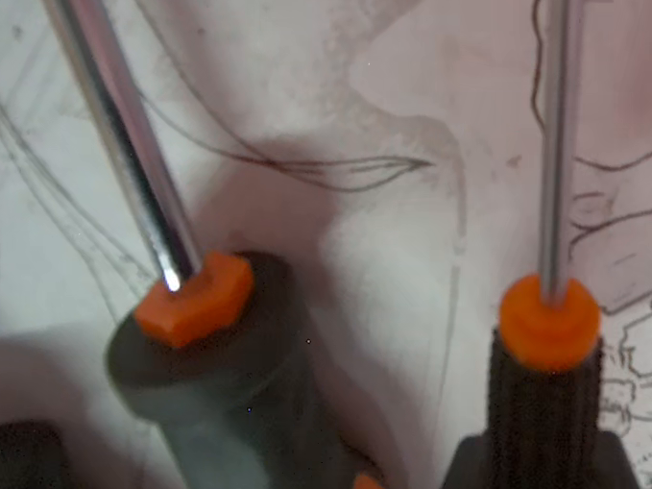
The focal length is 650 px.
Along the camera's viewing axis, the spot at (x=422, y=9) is 8.2 cm out.
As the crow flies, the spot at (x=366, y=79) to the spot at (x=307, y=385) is 4.4 cm.
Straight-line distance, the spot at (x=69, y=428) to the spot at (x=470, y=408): 7.0 cm.
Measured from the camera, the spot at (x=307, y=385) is 10.7 cm away.
